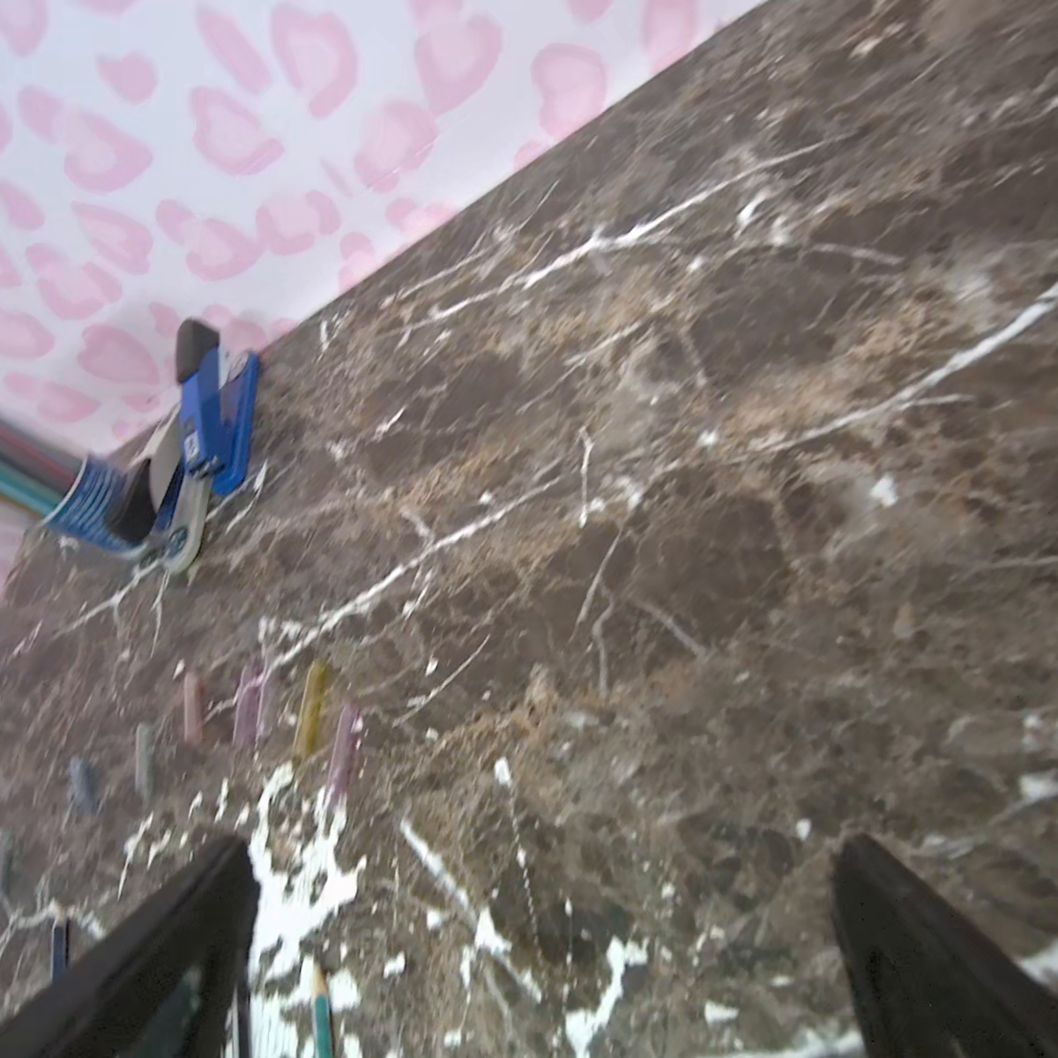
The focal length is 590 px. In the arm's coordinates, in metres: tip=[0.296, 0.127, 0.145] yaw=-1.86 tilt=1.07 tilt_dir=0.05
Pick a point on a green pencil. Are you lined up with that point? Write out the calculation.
Green pencil: at (320, 1007)
Where the gripper would land if lowered vertically: (751, 883)
Error right in the image: about -0.188 m
Error up in the image: about -0.045 m
Image right, in the arm's axes = (cos(yaw), sin(yaw)) = (cos(-1.86), sin(-1.86)) = (-0.285, -0.958)
Image up, in the arm's axes = (-sin(yaw), cos(yaw)) = (0.958, -0.285)
Move = error right * image right + error up * image up = -0.188 * (-0.285, -0.958) + (-0.045) * (0.958, -0.285) = (0.010, 0.193) m
Goal = tip + move = (0.296, 0.127) + (0.010, 0.193) = (0.306, 0.320) m
Distance to move = sqrt(0.010^2 + 0.193^2) = 0.193 m
Lined up (within 0.02 m)? 0.193 >= 0.02, so no
